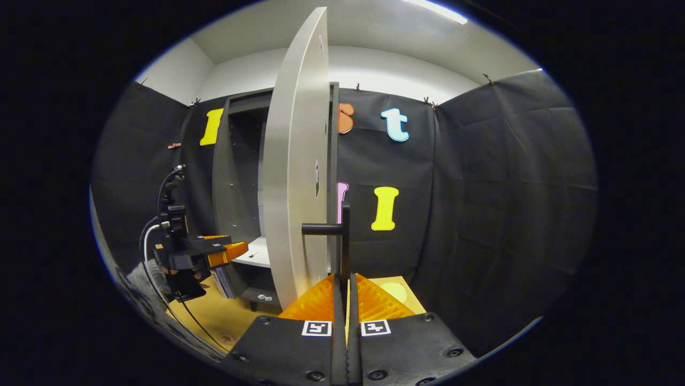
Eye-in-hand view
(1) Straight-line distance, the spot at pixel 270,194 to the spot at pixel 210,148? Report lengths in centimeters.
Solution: About 106.7 centimeters.
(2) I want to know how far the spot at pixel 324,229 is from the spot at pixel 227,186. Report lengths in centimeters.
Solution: Close to 51.8 centimeters.
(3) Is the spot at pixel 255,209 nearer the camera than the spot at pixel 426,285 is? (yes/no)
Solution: Yes
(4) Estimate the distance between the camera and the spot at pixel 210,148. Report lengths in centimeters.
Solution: I'd say 77.5 centimeters.
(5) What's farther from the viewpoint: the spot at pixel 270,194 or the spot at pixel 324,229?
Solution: Probably the spot at pixel 324,229.
